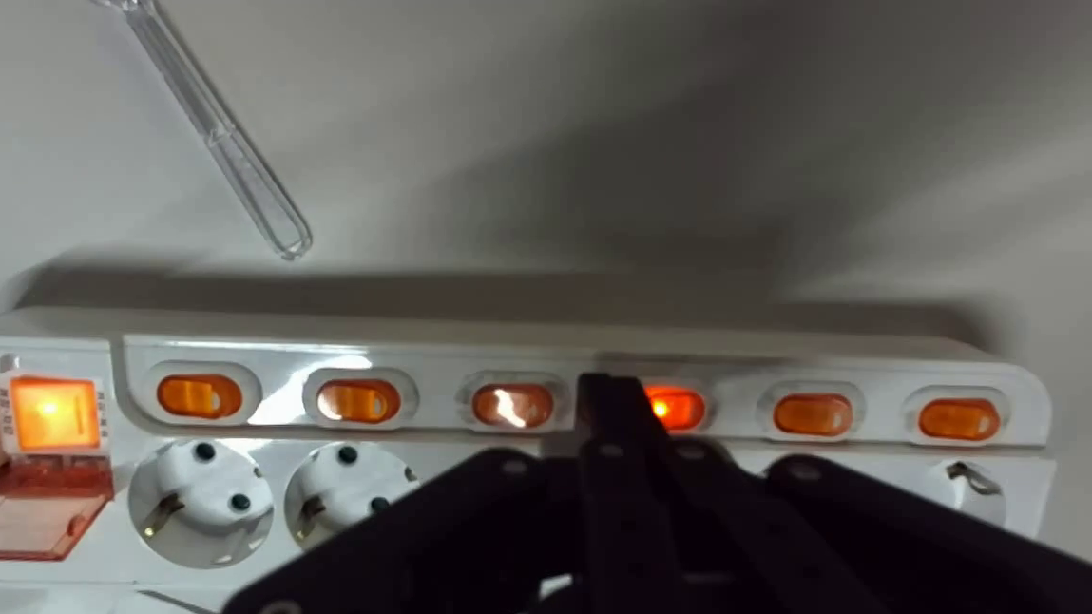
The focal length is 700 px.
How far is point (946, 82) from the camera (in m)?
0.206
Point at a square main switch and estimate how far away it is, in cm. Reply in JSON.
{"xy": [54, 413], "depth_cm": 18.6}
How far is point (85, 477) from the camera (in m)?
0.190
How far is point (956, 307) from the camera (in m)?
0.225
